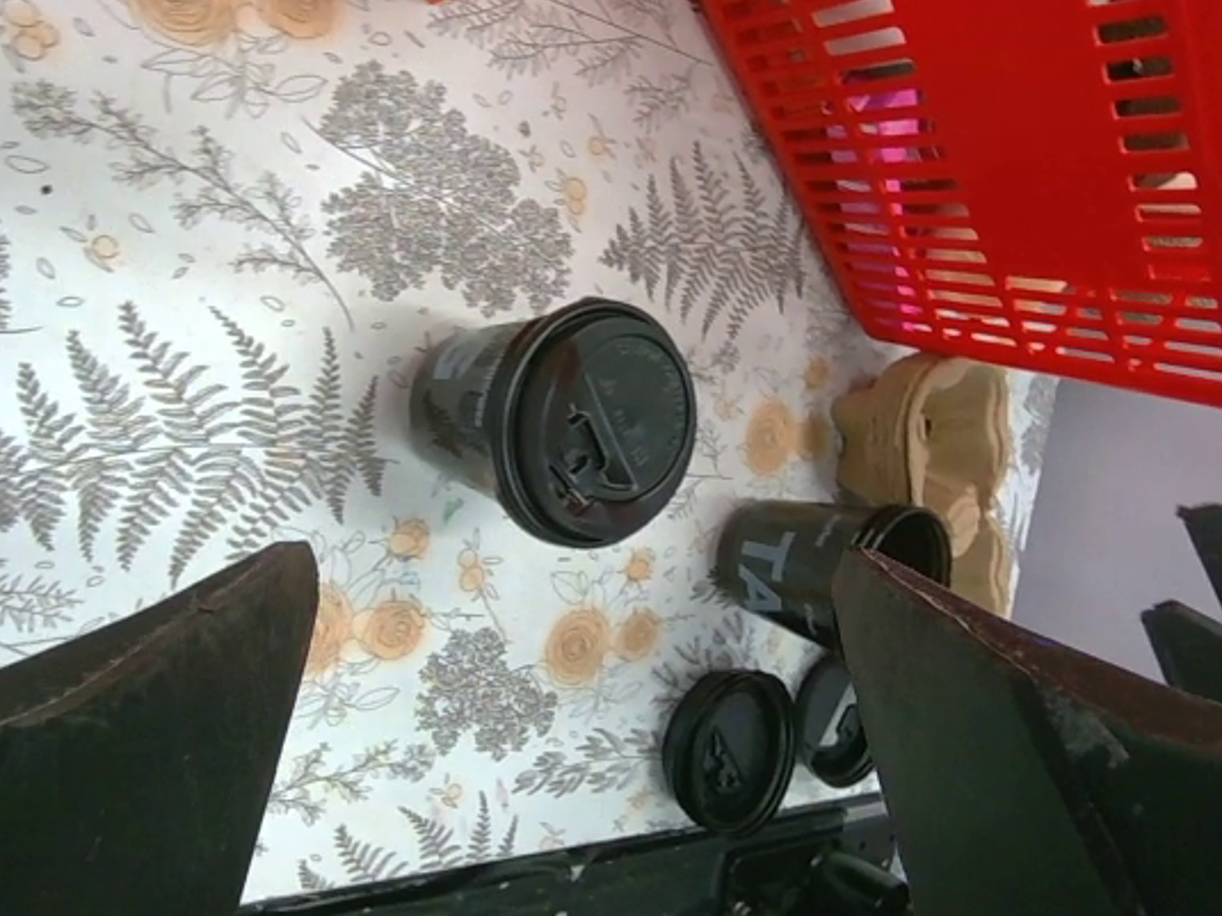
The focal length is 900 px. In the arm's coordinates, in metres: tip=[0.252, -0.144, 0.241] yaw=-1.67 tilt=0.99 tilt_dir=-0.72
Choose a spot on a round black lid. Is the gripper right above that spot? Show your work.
Round black lid: at (606, 405)
Where the gripper would land: (164, 450)
Error right in the picture ~ 0.116 m
Error up in the picture ~ 0.017 m
Picture right, in the arm's axes = (cos(yaw), sin(yaw)) = (cos(-1.67), sin(-1.67)) = (-0.099, -0.995)
Picture up, in the arm's axes = (-sin(yaw), cos(yaw)) = (0.995, -0.099)
Move = error right * picture right + error up * picture up = 0.116 * (-0.099, -0.995) + 0.017 * (0.995, -0.099) = (0.005, -0.117) m
Target = tip + move = (0.252, -0.144) + (0.005, -0.117) = (0.257, -0.261) m
Length of the move = sqrt(0.005**2 + (-0.117)**2) = 0.117 m
Lined up (within 0.02 m)? 0.117 >= 0.02, so no
